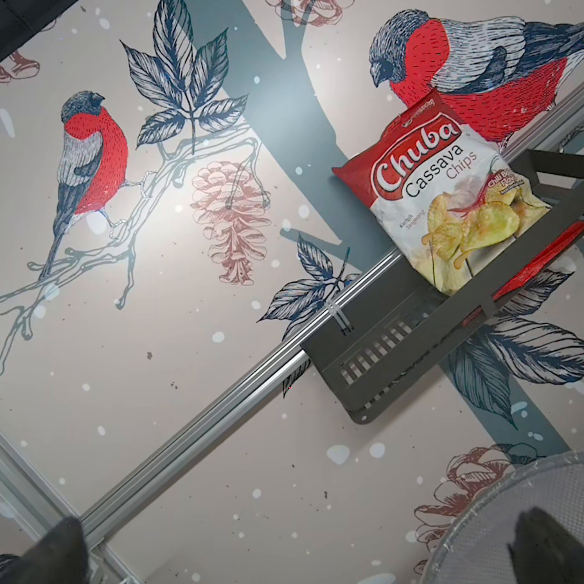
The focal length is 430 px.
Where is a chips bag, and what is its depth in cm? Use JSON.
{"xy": [435, 184], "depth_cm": 55.1}
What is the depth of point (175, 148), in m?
0.612
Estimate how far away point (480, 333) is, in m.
0.677
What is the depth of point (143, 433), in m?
0.624
